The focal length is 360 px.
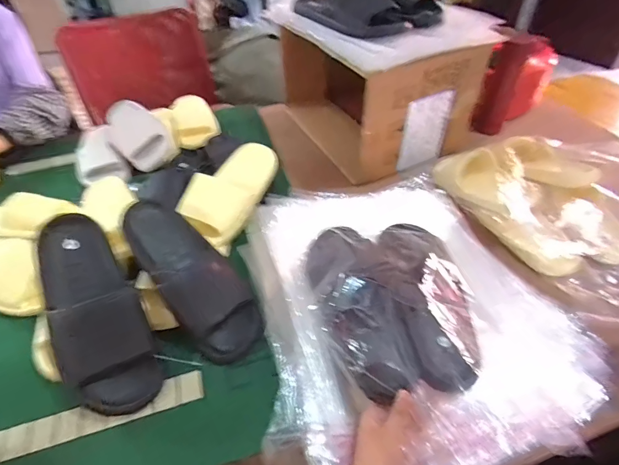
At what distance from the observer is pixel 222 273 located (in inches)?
21.14

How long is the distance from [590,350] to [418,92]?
485mm

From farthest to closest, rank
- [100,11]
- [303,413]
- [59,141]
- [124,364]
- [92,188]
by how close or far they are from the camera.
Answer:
1. [100,11]
2. [59,141]
3. [92,188]
4. [124,364]
5. [303,413]

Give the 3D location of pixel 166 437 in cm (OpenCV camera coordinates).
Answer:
(-18.1, 26.1, 45.7)

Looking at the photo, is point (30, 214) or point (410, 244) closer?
point (410, 244)

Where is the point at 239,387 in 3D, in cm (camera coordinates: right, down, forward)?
(-9.4, 20.9, 48.4)

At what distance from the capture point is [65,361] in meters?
0.46

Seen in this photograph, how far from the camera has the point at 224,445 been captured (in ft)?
1.50

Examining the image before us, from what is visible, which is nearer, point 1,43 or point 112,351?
point 112,351

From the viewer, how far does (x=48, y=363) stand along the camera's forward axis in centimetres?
46.9

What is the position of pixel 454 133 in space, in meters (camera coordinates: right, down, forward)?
(0.303, -0.206, 0.753)

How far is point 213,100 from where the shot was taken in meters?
1.23

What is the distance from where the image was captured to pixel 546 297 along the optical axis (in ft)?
1.85

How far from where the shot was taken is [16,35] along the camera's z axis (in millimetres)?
893

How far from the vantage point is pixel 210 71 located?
1.19 m

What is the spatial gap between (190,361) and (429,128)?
0.60 m

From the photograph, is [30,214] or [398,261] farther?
[30,214]

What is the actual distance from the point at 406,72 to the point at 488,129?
14.62 inches

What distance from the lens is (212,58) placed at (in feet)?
3.85

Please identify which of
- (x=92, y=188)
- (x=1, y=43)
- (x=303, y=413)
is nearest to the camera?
(x=303, y=413)

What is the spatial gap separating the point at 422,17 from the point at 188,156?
0.55 metres

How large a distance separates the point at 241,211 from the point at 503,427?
0.48m

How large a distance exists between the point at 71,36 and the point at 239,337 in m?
1.05
